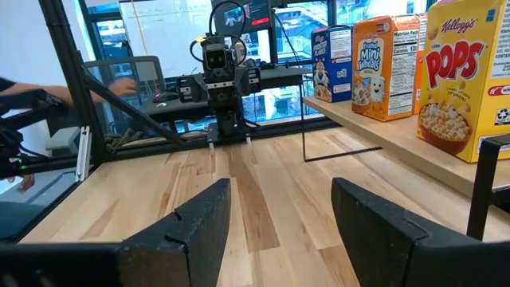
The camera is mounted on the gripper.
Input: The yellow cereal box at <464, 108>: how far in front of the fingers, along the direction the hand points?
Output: Something like 9.8 cm.
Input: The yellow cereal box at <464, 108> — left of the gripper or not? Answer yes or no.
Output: no
